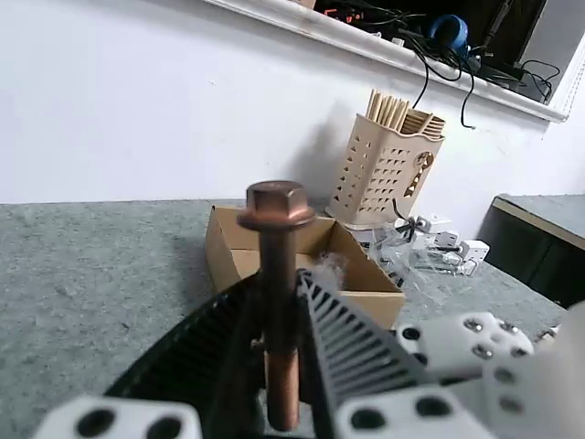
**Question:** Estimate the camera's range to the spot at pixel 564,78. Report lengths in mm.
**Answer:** 1322

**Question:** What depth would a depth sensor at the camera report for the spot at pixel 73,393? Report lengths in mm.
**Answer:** 244

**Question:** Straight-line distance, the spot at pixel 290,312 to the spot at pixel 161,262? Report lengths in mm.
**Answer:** 310

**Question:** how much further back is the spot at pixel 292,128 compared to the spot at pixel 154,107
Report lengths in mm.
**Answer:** 160

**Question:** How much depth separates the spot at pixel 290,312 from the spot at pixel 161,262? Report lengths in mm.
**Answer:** 283

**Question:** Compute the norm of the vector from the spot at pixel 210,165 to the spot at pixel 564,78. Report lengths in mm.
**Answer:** 1301

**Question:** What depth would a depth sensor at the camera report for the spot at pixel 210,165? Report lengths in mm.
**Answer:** 563

